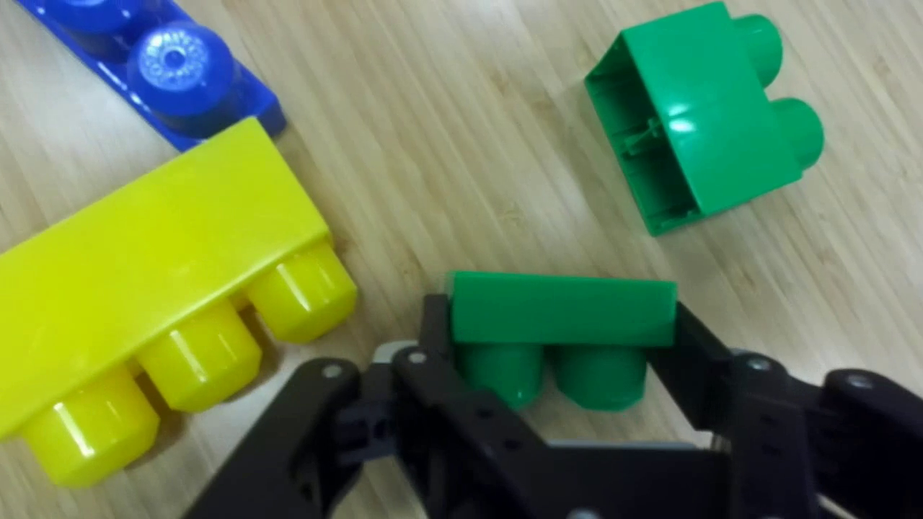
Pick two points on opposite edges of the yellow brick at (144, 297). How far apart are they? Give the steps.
Real span ~ 6.0 cm
Endpoints: (92, 204), (206, 409)
Span in pixels = sqrt((206 - 92)**2 + (409 - 204)**2) = 235 px
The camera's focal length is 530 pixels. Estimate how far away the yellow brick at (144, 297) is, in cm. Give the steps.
Depth = focal length * real span / span in pixels = 530 * 6.0 / 235 = 13.5 cm
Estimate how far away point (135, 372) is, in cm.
14.2
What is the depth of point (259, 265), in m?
0.14
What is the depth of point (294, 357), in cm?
16.5
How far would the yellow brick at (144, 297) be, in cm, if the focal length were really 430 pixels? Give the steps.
Depth = focal length * real span / span in pixels = 430 * 6.0 / 235 = 11.0 cm
